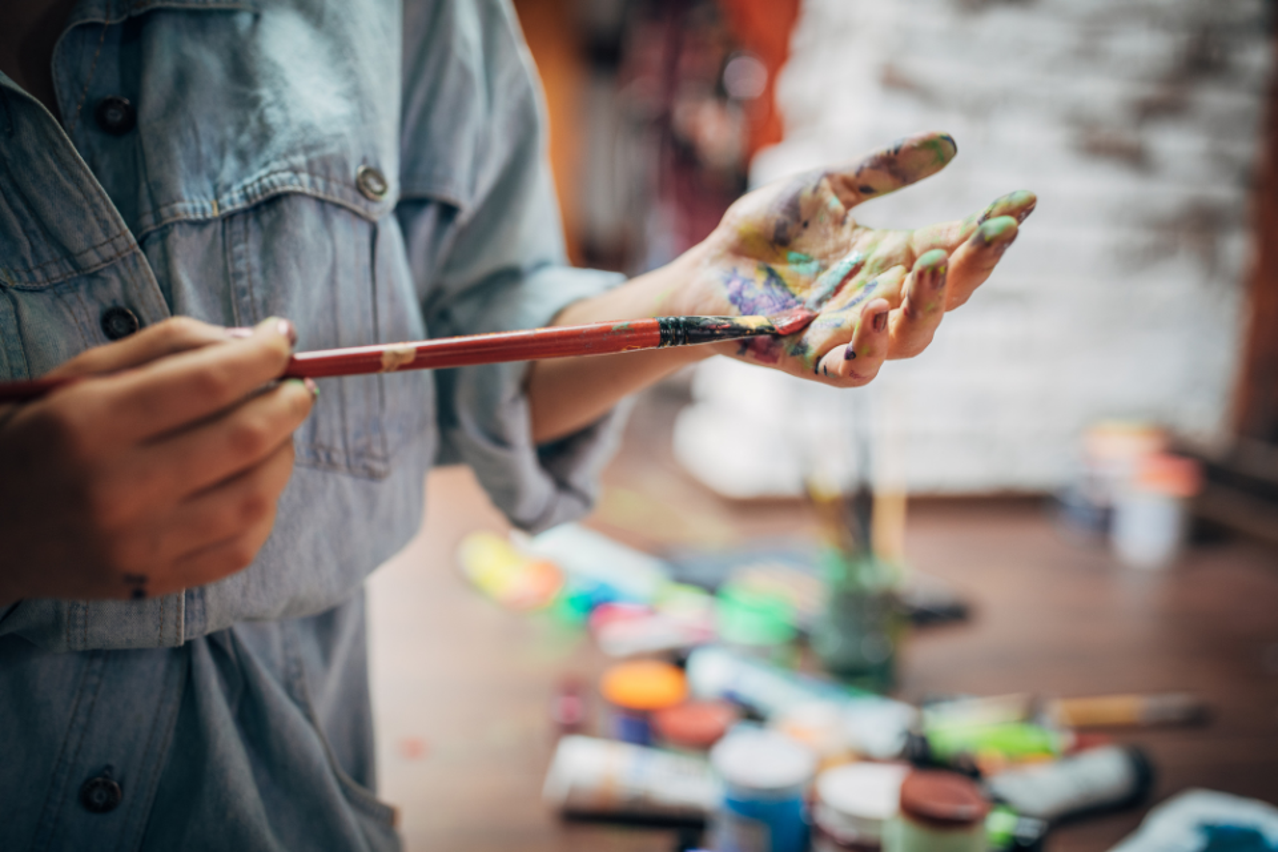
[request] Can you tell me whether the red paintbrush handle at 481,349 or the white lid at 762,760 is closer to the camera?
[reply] The red paintbrush handle.
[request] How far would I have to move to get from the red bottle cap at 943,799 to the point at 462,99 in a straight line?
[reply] 493 mm.
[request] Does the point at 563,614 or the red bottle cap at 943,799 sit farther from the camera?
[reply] The point at 563,614.
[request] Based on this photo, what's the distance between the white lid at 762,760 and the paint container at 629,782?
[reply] 114 mm.
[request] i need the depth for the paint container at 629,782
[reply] 655 mm.
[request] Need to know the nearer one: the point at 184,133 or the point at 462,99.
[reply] The point at 184,133.
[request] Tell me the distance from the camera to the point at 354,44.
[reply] 494 mm.
